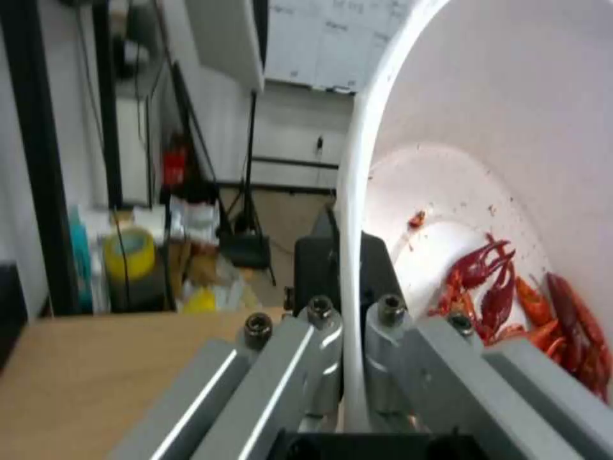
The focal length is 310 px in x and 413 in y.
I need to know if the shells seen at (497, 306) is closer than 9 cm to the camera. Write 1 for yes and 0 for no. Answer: 0
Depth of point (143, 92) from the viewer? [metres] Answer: 1.529
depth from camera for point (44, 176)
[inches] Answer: 22.6
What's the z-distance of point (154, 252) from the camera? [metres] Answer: 0.910
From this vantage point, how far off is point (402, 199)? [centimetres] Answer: 20.9
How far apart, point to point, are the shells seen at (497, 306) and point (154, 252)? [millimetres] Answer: 910
